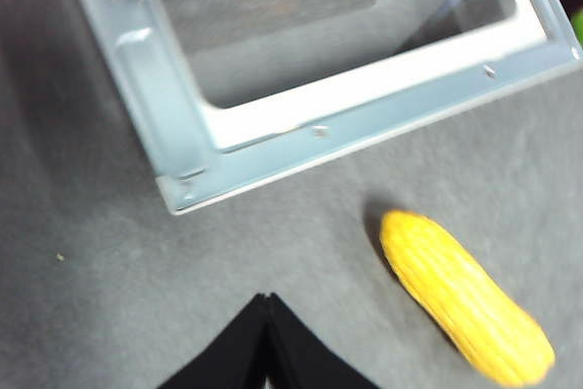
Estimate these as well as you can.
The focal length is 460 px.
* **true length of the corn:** 0.13 metres
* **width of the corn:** 0.04 metres
